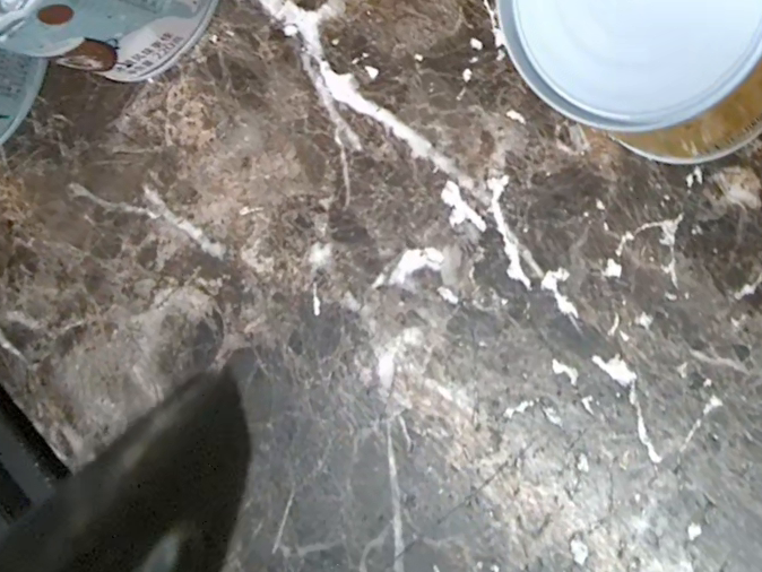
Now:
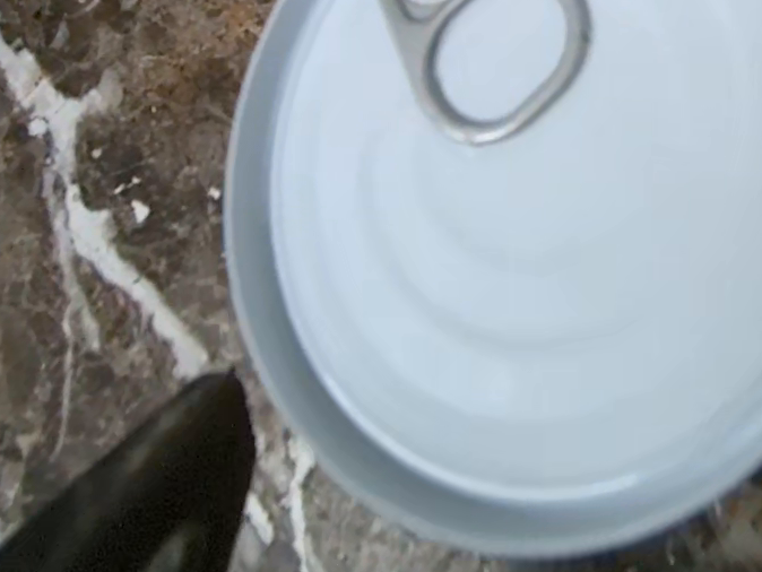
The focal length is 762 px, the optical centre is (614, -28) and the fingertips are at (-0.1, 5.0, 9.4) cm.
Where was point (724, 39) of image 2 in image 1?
out of view
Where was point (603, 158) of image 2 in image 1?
out of view
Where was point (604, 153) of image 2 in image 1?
out of view
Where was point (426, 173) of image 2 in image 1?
[586, 2]
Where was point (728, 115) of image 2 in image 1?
out of view
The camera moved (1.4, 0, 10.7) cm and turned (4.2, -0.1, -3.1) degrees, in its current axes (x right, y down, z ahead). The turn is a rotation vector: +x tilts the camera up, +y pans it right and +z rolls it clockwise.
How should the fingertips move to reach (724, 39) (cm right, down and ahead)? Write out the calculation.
Match in image 1: out of view, so can't triangulate
Estimated depth ≈ 8.0 cm
Right of the camera = (x − centre x) × depth ÷ focal length = (724 − 614) × 8.0 ÷ 762 = 1.2 cm
Down from the camera = (y − centre y) × depth ÷ focal length = (39 − (-28)) × 8.0 ÷ 762 = 0.7 cm
Offset = (right, down, depth) − fingertips = (1.2, 0.7, 8.0) − (-0.1, 5.0, 9.4) = (1.3, -4.3, -1.4) cm
Between the fingers? no
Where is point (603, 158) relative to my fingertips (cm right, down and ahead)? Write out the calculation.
Match in image 1: out of view, so can't triangulate
Estimated depth ≈ 7.9 cm
Right of the camera = (x − centre x) × depth ÷ focal length = (603 − 614) × 7.9 ÷ 762 = -0.1 cm
Down from the camera = (y − centre y) × depth ÷ focal length = (158 − (-28)) × 7.9 ÷ 762 = 1.9 cm
Offset = (right, down, depth) − fingertips = (-0.1, 1.9, 7.9) − (-0.1, 5.0, 9.4) = (0.0, -3.1, -1.5) cm
Between the fingers? no
